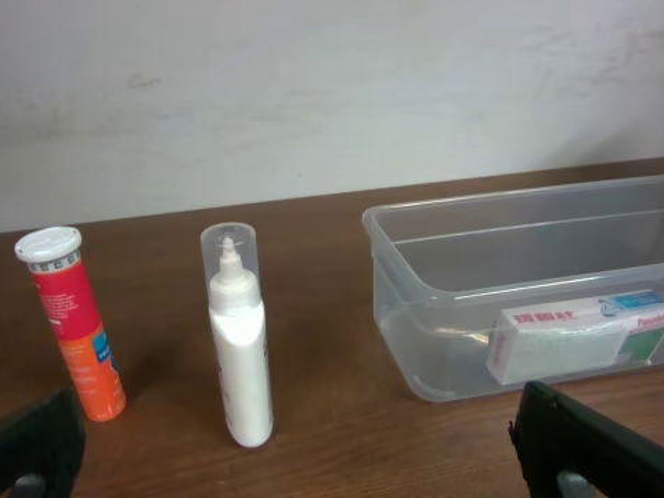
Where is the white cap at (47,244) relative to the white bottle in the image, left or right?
Left.

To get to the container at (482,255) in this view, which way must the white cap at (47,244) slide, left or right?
Right.

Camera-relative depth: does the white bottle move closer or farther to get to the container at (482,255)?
Farther.

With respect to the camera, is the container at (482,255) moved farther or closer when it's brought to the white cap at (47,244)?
Closer.

